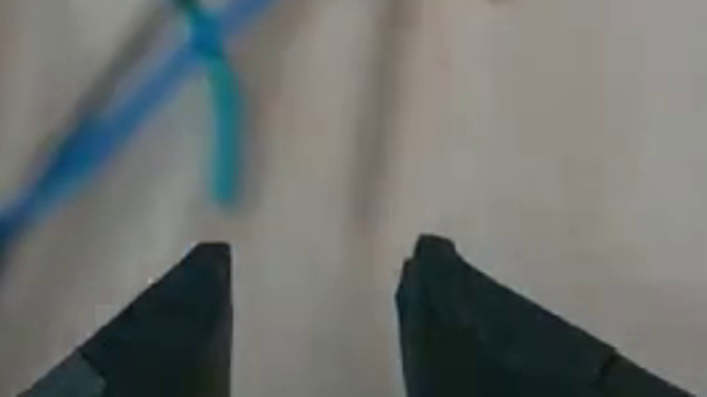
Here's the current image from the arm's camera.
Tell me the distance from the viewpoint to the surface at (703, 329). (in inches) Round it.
6 inches.
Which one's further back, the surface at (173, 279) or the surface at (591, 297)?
The surface at (591, 297).
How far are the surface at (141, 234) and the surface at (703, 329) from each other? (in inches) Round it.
3 inches.
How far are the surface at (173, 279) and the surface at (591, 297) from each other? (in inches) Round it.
3 inches.
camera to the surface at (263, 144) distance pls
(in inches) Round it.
5 inches.
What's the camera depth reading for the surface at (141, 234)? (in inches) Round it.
5 inches.
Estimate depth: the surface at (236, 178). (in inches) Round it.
5 inches.
